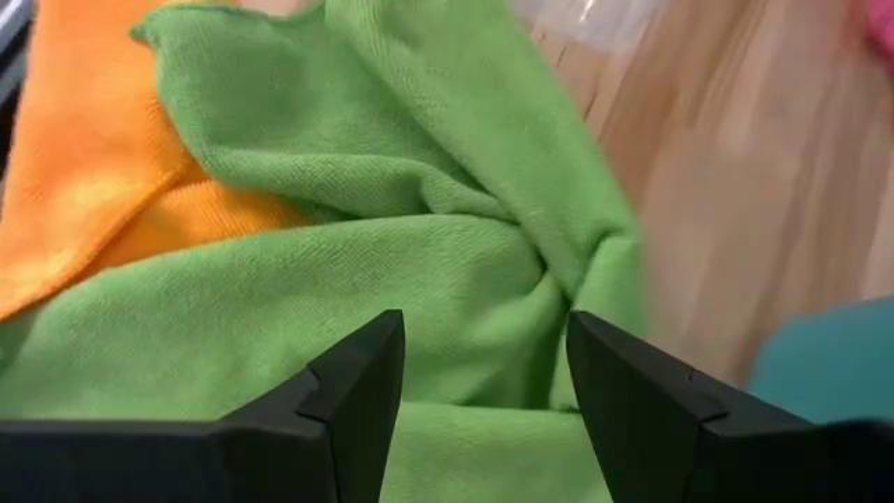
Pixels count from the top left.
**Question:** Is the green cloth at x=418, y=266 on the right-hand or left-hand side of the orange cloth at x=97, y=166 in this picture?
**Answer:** right

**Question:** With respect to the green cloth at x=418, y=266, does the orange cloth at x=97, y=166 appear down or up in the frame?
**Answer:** up

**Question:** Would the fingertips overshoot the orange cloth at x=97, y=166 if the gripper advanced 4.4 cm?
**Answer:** no

